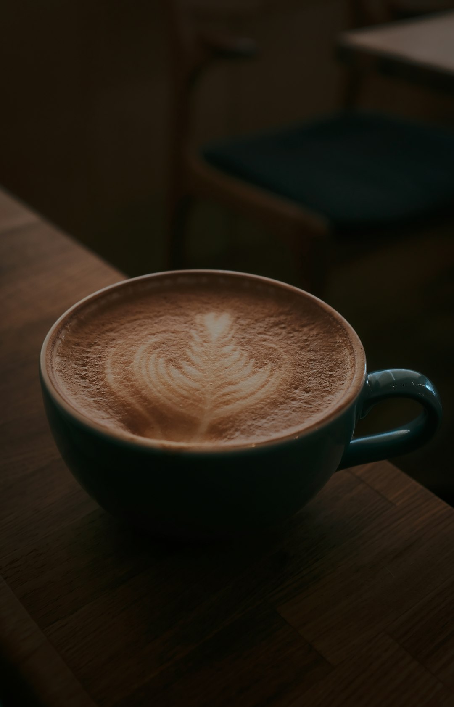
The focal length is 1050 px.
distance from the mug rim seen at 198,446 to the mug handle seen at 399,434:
8.7cm
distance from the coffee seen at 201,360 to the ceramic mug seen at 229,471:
6.2cm
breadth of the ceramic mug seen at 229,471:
11.7cm
